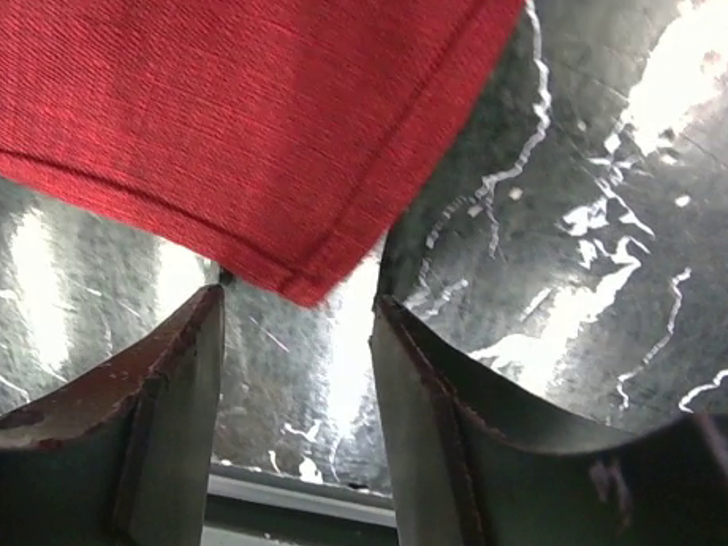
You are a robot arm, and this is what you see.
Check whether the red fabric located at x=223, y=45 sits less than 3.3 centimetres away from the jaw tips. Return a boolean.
False
